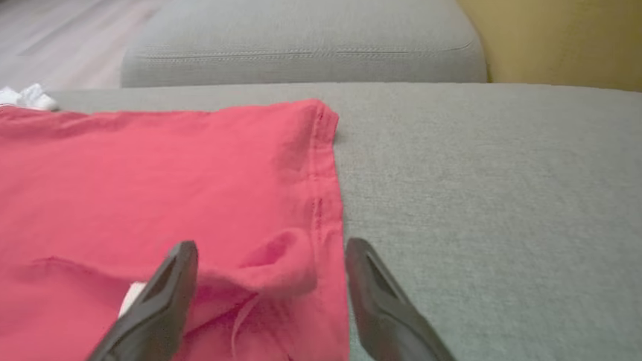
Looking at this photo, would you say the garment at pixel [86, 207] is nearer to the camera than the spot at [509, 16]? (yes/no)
Yes.
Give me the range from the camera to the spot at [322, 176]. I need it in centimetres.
23.4 centimetres.
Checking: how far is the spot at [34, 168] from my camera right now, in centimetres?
23.6 centimetres.
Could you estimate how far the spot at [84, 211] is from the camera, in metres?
0.203 metres.
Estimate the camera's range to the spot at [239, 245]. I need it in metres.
0.183 metres.
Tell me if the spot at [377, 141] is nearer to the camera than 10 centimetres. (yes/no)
No.
